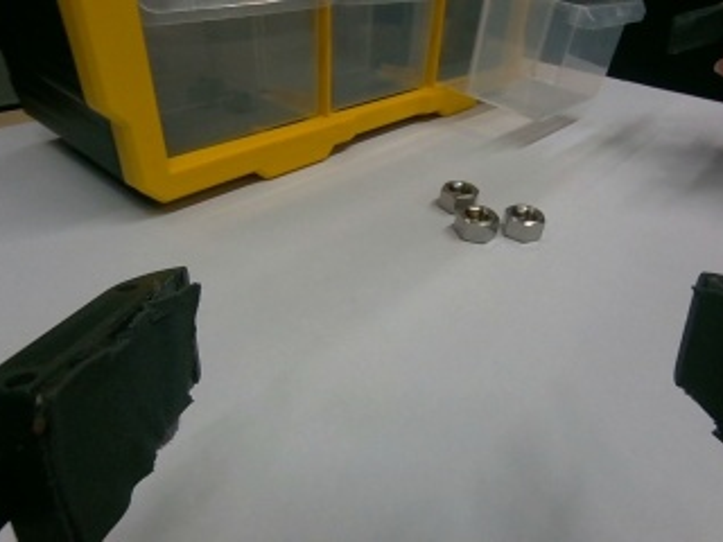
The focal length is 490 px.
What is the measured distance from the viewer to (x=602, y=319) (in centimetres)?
21.5

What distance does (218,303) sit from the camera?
21.1 centimetres

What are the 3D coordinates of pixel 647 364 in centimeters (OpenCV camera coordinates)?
(11.7, 3.8, 19.3)

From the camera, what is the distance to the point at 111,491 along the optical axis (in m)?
0.069

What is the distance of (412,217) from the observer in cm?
28.0

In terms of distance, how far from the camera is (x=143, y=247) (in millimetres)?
242

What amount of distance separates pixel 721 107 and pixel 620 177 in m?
0.278

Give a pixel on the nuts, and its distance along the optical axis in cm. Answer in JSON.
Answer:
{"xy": [489, 213], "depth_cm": 26.4}

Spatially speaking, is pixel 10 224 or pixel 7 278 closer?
pixel 7 278

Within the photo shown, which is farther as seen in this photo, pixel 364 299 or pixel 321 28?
pixel 321 28

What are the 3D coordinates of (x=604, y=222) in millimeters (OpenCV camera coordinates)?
(147, -29, 288)

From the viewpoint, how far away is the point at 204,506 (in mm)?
140

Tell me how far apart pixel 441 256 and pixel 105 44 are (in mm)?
177

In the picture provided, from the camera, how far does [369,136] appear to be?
1.234 ft

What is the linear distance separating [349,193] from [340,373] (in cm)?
14.5

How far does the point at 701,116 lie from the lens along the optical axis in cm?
47.5

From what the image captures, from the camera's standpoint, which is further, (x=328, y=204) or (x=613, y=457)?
(x=328, y=204)

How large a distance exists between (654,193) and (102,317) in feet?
1.155
